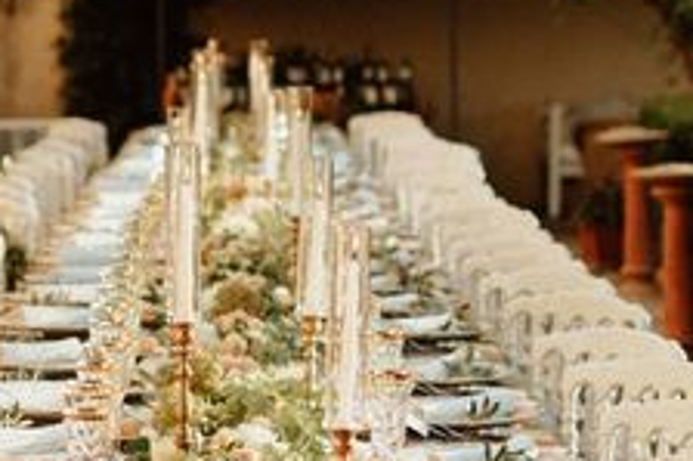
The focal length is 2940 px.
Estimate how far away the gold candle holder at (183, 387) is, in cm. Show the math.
Edge pixels: (182, 322), (181, 452)
Actual size ≈ 23.8 cm
Size in the image = sqrt((182 - 181)^2 + (452 - 322)^2) = 130 px
Distance from the camera = focal length * actual size / size in the image = 2940 * 23.8 / 130 = 538.2 cm
